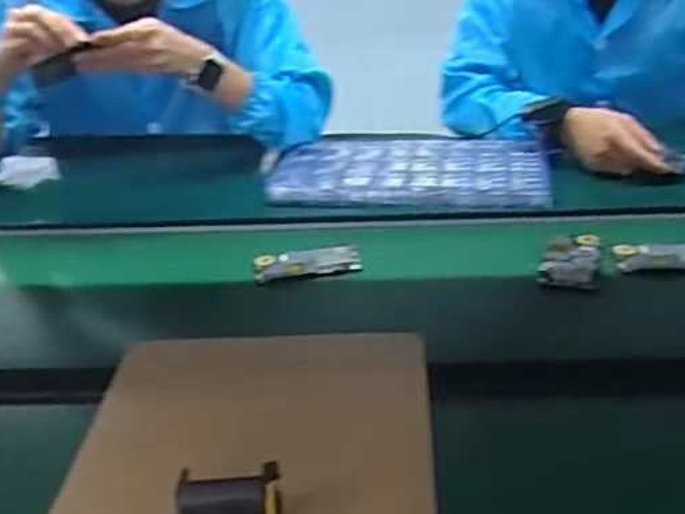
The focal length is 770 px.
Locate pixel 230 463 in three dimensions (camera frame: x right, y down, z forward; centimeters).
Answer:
(-8.7, 16.0, 60.0)

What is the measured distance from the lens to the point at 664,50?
124.9 centimetres

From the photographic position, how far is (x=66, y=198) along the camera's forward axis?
134.4 centimetres

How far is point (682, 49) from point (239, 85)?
73.2 cm

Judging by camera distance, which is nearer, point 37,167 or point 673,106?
point 37,167

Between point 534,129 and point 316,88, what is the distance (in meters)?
0.35

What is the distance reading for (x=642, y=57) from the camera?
1.25 m

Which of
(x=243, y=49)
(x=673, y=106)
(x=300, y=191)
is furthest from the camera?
(x=673, y=106)

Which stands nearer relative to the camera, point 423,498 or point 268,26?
point 423,498

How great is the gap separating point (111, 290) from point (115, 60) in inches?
16.82

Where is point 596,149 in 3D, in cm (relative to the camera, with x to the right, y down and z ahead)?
(36.2, -15.3, 108.5)

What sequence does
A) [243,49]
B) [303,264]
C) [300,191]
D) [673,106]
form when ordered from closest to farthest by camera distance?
[303,264] < [300,191] < [243,49] < [673,106]

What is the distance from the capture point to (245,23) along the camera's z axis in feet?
3.98

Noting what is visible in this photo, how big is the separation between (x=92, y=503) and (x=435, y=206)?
0.60 metres

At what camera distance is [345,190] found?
3.431ft

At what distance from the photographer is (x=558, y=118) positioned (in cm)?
113.2

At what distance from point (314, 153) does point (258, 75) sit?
14.8 cm

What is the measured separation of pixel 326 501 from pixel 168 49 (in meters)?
0.67

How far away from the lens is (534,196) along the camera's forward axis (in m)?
1.03

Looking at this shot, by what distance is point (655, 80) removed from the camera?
1300mm

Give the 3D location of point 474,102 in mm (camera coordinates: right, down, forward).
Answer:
(213, -249, 1228)

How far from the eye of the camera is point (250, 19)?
121.7cm

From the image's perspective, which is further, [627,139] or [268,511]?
[627,139]
